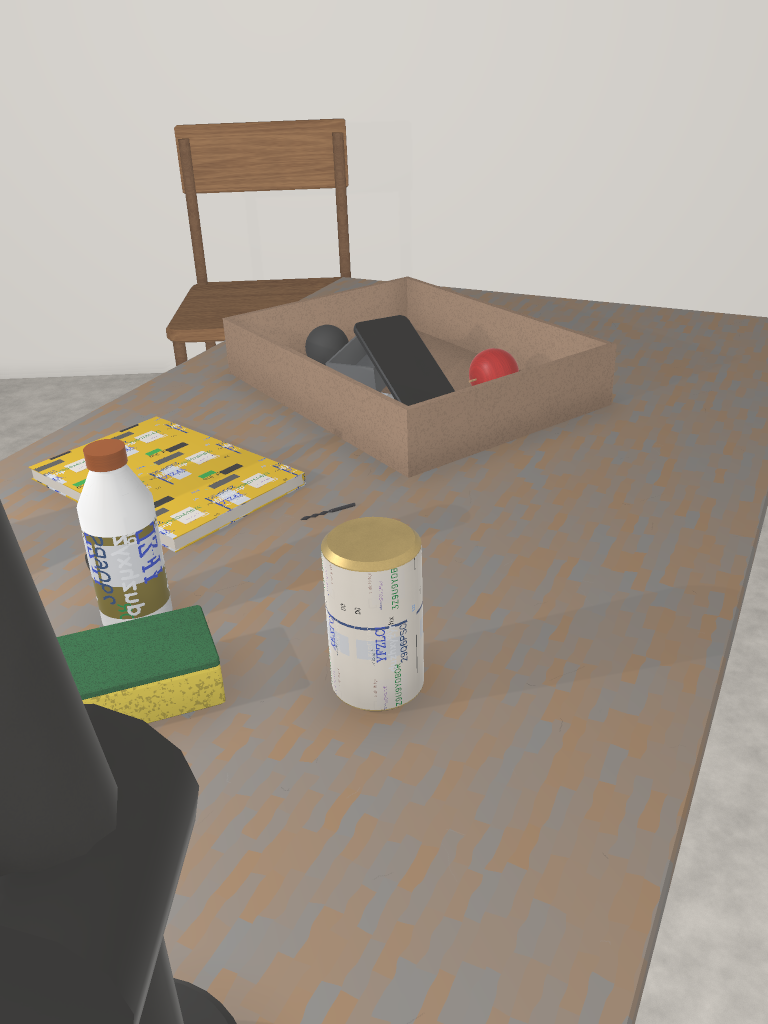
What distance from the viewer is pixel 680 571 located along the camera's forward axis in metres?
0.780

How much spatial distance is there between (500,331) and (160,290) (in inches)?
83.30

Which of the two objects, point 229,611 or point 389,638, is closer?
point 389,638

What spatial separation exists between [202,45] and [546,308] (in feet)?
5.999

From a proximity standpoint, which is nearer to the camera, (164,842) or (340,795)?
(164,842)

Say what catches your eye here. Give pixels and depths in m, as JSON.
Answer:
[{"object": "bottle", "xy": [121, 537], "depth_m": 0.687}, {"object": "book", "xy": [183, 478], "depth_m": 0.934}]

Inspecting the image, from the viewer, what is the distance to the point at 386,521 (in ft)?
2.051

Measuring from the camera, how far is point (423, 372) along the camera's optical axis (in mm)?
1080

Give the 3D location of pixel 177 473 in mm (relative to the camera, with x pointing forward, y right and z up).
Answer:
(944, -211, 39)

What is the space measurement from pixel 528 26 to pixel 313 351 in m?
1.998

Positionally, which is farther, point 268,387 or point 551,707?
point 268,387

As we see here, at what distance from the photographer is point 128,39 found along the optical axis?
8.868 feet

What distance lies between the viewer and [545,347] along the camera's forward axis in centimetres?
114.8

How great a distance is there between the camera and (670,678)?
66.0cm

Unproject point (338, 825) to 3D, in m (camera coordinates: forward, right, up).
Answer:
(0.553, -0.027, -0.187)

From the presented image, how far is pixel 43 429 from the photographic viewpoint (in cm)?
280.4

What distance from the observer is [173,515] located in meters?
0.867

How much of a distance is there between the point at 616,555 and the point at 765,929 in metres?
0.742
